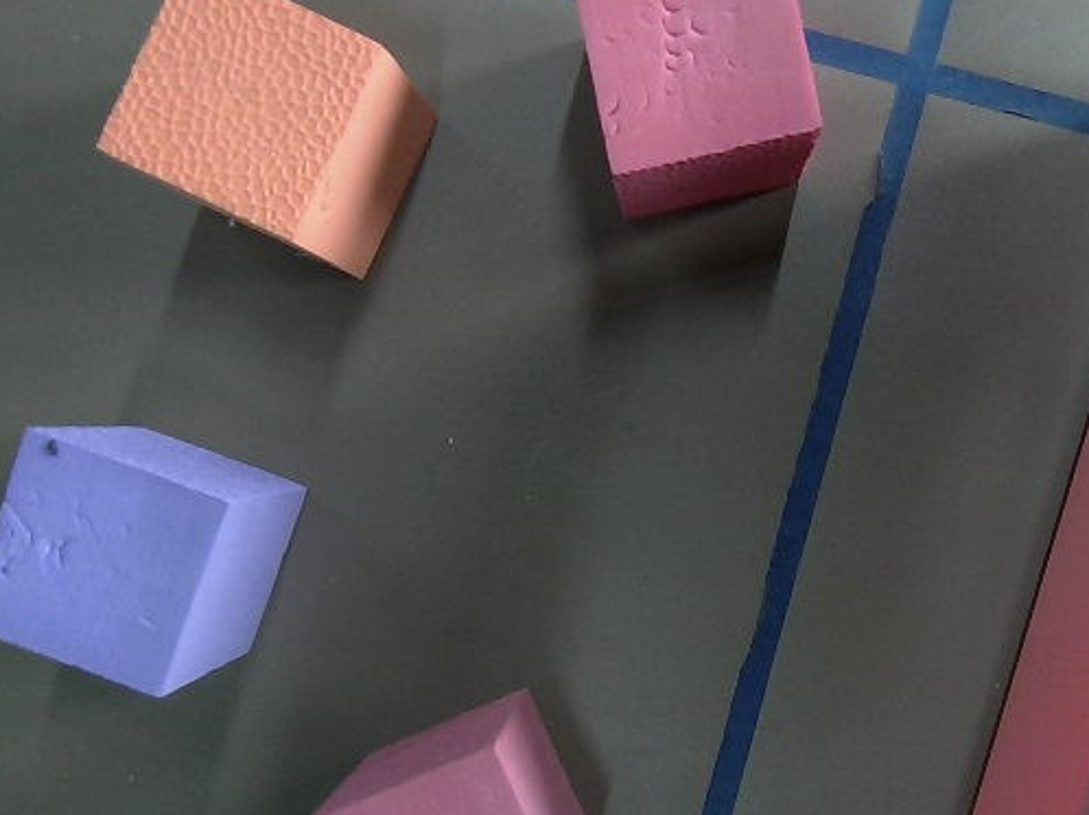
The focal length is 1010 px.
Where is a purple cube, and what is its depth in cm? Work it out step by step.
Location: (138, 547)
Edges: (2, 509), (265, 604)
Size in the image = sqrt((265 - 2)^2 + (604 - 509)^2) = 280 px
Actual size: about 8.0 cm
Depth = focal length * actual size / size in the image = 1010 * 8.0 / 280 = 28.9 cm
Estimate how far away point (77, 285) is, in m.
0.334
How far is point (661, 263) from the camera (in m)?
0.333
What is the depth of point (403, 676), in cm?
33.9
